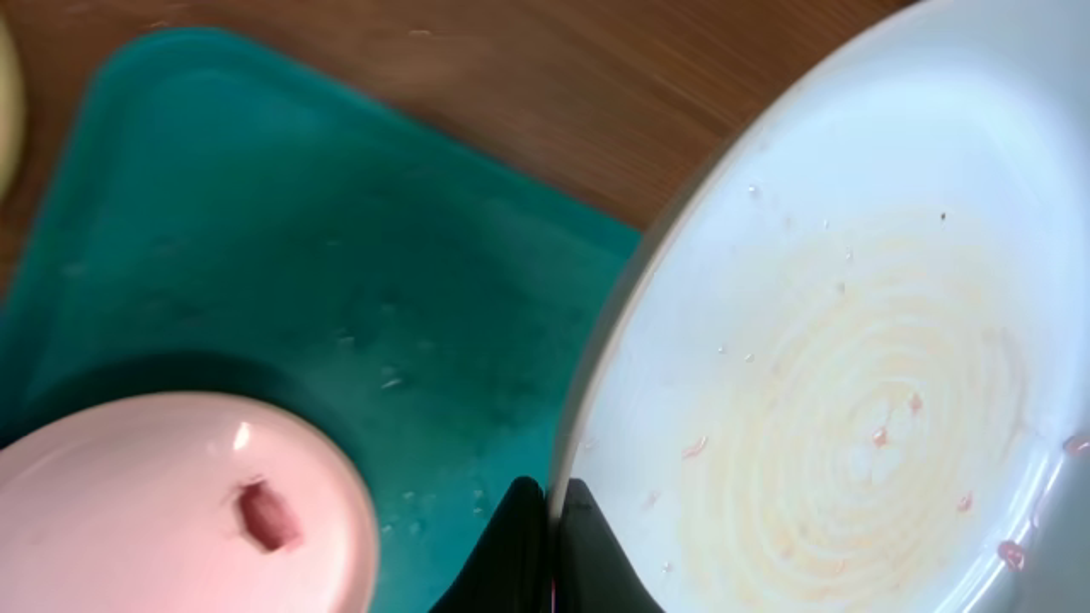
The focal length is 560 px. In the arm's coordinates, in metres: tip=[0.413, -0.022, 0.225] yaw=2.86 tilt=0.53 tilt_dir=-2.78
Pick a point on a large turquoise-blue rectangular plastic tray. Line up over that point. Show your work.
Large turquoise-blue rectangular plastic tray: at (290, 256)
Spot straight below the gripper: (369, 312)
Offset right in the image ≈ -0.037 m
Offset up in the image ≈ 0.031 m
Image right, in the arm's axes = (cos(yaw), sin(yaw)) = (cos(2.86), sin(2.86)) = (-0.961, 0.278)
Image up, in the arm's axes = (-sin(yaw), cos(yaw)) = (-0.278, -0.961)
Move = offset right × image right + offset up × image up = -0.037 × (-0.961, 0.278) + 0.031 × (-0.278, -0.961) = (0.027, -0.040) m
New position = tip + move = (0.413, -0.022) + (0.027, -0.040) = (0.440, -0.062) m
Distance to move = √(0.027² + (-0.040)²) = 0.048 m
Lined up before the move (within 0.02 m)? 0.048 ≥ 0.02, so no
